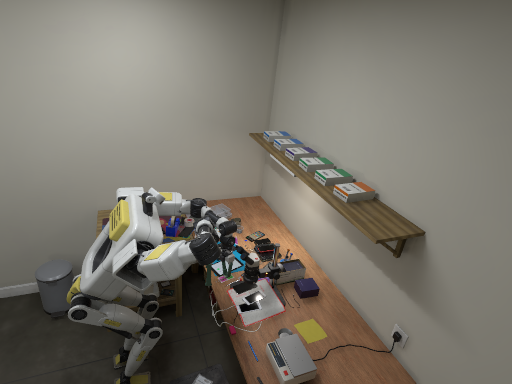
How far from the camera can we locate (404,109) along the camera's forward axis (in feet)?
4.860

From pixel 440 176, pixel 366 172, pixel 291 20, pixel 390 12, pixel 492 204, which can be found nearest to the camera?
pixel 492 204

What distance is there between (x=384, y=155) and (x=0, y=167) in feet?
8.167

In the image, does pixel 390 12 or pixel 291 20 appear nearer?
pixel 390 12

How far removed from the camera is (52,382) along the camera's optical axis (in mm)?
2071

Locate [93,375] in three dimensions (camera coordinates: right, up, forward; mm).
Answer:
(-1085, -1225, 2139)

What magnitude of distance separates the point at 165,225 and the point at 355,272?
143.4 centimetres

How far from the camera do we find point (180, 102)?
2468 mm

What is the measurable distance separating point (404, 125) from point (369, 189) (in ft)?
1.168

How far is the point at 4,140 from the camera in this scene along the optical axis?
2.155 m

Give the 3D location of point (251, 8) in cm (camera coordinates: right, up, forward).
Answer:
(-3.3, 134.9, 235.6)

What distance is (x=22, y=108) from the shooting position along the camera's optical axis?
2.112 metres

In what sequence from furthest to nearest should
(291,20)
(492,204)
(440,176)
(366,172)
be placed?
(291,20) > (366,172) > (440,176) > (492,204)

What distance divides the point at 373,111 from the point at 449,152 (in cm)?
48.2

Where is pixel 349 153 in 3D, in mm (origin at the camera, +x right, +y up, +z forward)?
(544, 224, 1865)

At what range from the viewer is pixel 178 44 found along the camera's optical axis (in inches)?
89.92

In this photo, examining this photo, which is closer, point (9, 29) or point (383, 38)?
point (383, 38)

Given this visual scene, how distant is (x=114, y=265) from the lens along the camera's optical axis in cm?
143.4

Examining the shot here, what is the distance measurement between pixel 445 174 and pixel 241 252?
41.00 inches

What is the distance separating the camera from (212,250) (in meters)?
1.271

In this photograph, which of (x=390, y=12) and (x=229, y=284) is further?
(x=229, y=284)

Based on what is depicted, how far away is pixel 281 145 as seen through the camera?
2.208 meters

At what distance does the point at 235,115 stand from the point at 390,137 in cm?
143.5
